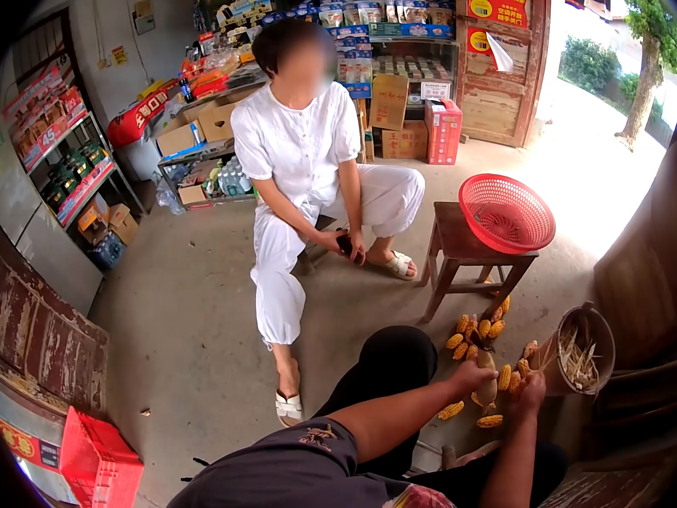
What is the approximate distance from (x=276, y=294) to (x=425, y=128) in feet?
5.080

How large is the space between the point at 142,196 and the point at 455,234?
9.331 feet

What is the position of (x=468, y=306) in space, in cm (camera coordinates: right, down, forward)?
(57.8, 23.8, 104.6)

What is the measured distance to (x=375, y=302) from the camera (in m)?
1.108

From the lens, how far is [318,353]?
1.000m

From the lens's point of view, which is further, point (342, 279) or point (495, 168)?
point (495, 168)

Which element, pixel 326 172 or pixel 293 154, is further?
pixel 326 172

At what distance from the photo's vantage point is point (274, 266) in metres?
0.771

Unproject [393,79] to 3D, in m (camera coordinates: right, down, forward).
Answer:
(0.328, -1.079, 1.330)

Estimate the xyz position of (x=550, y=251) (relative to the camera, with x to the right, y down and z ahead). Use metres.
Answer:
(1.292, -0.006, 1.212)

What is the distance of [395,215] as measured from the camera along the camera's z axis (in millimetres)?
923

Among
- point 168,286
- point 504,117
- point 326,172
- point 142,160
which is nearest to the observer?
point 326,172

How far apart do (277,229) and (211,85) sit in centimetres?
125.8

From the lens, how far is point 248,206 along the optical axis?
5.648 feet

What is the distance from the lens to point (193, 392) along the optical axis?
36.42 inches

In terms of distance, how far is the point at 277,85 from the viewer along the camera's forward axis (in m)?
0.660

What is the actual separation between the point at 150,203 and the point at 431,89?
8.618 ft

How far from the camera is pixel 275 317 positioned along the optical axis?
786mm

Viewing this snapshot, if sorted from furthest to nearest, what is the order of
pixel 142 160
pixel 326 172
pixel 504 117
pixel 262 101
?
1. pixel 142 160
2. pixel 504 117
3. pixel 326 172
4. pixel 262 101

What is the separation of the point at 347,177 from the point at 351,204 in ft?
0.330

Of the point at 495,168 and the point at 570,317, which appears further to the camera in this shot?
the point at 495,168

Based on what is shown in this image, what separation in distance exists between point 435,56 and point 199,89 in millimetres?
1991

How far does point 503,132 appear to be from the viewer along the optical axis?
1.845 meters
